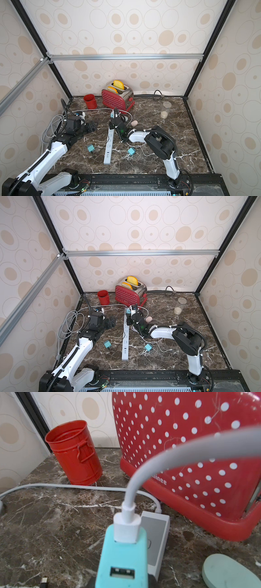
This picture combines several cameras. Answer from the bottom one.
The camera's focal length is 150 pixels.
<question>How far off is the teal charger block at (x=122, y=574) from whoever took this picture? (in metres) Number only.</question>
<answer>0.075</answer>
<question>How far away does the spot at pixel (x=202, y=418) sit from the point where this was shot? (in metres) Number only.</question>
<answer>0.158</answer>
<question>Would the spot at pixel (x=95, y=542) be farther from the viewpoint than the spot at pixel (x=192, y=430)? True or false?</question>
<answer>true</answer>
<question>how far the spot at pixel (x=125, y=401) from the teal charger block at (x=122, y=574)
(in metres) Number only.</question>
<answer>0.232</answer>
